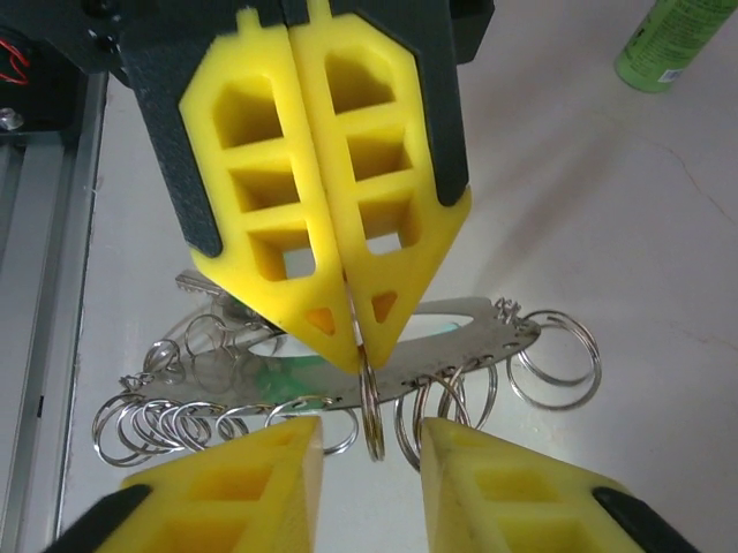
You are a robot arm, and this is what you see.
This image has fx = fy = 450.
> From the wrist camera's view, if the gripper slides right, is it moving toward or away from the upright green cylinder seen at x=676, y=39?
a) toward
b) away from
a) toward
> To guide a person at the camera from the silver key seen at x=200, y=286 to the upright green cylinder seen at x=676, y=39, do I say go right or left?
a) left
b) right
b) right
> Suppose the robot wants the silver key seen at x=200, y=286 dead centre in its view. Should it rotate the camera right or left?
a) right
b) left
b) left
